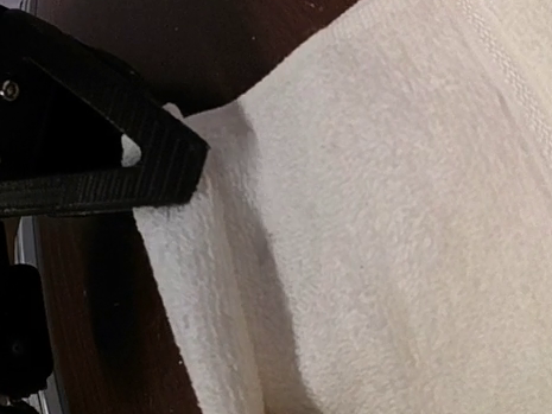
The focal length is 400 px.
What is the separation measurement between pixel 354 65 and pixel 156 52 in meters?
0.104

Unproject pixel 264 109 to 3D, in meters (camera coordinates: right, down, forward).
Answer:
(-0.003, -0.026, 0.106)

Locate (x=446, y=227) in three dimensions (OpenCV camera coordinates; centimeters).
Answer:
(3.1, 0.3, 6.8)

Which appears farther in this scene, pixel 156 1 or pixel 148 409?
pixel 156 1

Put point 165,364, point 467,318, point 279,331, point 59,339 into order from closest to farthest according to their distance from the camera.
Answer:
point 467,318, point 279,331, point 165,364, point 59,339

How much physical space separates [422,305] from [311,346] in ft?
0.092

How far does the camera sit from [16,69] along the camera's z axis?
0.317 ft

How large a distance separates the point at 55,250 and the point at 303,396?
181 mm

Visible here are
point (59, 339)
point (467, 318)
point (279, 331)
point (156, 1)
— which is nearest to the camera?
point (467, 318)

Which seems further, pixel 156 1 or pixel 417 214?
pixel 156 1

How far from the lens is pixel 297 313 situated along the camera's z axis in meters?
0.092

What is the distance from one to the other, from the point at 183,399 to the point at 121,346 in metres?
0.043

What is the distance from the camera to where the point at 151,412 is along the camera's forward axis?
0.130 metres

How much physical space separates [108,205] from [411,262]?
7.4cm

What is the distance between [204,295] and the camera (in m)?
0.083

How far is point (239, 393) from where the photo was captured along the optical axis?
2.99 inches

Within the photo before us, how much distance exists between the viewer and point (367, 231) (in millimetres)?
83

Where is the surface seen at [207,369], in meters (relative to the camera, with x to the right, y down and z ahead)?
(-0.014, 0.033, 0.076)

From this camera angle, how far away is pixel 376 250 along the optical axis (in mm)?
82

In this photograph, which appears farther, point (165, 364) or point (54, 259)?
point (54, 259)

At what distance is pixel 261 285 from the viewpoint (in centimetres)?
9.6

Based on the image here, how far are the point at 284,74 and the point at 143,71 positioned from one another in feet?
0.287

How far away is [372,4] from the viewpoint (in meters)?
0.093
